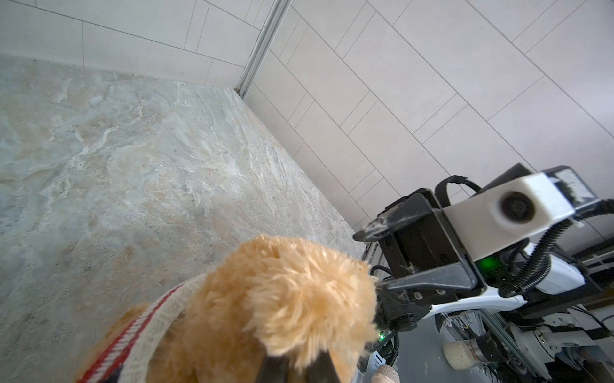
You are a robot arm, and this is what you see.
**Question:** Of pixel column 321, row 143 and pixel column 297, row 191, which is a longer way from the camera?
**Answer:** pixel column 321, row 143

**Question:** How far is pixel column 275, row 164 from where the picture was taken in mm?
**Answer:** 663

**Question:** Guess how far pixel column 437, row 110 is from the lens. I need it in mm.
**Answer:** 583

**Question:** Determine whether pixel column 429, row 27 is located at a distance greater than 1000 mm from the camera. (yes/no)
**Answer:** no

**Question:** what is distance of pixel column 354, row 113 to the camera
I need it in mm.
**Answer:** 683

